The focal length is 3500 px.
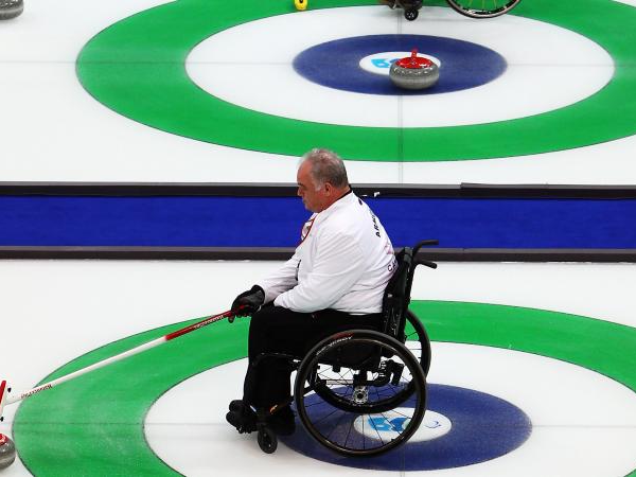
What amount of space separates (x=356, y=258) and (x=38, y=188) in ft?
25.6

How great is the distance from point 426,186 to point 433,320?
4.11m

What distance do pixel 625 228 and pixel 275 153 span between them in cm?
358

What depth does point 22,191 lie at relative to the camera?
77.5 ft

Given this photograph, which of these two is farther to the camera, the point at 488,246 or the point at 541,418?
the point at 488,246

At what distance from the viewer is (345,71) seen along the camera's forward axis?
2842 cm

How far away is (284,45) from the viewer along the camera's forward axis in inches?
1161

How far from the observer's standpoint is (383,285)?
645 inches

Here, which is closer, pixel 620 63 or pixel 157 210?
pixel 157 210

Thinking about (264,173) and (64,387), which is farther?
(264,173)

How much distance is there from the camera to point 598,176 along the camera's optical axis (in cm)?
2406

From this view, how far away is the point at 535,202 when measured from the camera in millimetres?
23249

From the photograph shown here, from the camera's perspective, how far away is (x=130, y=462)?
16376 mm

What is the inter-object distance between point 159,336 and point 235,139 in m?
6.55

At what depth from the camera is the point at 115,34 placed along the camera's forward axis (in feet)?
99.3

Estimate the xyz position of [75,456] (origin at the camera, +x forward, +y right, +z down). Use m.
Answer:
(16.50, -1.14, 1.03)

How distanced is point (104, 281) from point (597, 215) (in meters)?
3.68

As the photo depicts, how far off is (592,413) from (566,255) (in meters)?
4.11

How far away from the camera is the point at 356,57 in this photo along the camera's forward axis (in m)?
28.9

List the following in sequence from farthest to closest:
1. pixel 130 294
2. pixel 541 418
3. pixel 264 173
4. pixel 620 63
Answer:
pixel 620 63
pixel 264 173
pixel 130 294
pixel 541 418

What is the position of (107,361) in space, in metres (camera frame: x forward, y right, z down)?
(16.83, -1.01, 0.59)

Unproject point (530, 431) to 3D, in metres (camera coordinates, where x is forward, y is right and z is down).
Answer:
(16.97, 1.03, 0.94)

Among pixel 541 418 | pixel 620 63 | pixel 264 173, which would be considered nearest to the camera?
pixel 541 418
